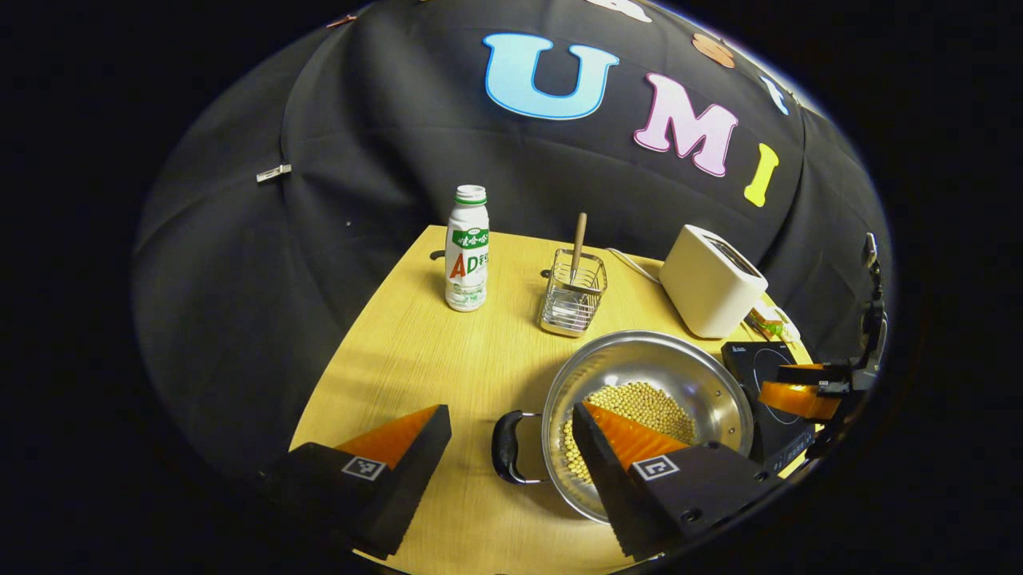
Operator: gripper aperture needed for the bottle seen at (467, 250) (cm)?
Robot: about 5.4 centimetres
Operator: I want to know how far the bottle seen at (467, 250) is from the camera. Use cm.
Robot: about 31.3 centimetres
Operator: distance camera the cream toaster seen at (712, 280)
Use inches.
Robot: about 14.0 inches
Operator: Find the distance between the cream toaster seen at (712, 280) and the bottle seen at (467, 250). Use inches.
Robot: about 16.6 inches
